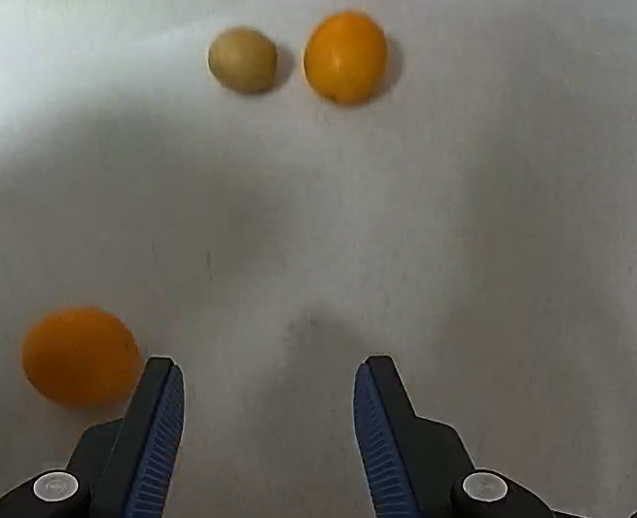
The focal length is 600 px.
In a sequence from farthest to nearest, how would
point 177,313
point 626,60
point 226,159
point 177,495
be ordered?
point 626,60
point 226,159
point 177,313
point 177,495

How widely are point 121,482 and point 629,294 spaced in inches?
7.57

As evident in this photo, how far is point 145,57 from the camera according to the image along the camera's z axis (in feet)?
0.796

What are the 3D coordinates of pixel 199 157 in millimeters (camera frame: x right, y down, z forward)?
(-45, -38, 222)

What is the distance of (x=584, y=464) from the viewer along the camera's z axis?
180 millimetres

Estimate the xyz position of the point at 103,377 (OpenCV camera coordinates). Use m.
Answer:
(-0.062, 0.036, 0.166)

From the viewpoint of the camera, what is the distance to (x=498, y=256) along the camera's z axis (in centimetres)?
21.0

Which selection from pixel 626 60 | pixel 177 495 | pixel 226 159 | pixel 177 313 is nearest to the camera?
pixel 177 495

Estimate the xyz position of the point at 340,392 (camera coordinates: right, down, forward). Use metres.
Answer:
(0.007, 0.043, 0.189)

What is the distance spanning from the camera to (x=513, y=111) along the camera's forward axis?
0.779 feet

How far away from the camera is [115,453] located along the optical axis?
0.088 meters

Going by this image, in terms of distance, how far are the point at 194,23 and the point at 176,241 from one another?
109 mm

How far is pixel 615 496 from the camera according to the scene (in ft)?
0.575

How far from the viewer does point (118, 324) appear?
17.5cm

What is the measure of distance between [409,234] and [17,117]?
0.169 m

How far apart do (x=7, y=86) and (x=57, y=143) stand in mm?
47

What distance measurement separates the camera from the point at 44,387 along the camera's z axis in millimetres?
165

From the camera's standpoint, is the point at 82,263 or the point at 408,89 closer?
the point at 82,263

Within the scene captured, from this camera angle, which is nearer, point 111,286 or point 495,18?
point 111,286

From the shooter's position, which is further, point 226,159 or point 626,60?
point 626,60

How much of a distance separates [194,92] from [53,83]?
65mm

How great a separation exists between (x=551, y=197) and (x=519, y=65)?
0.221ft

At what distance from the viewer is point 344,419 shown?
0.607 ft
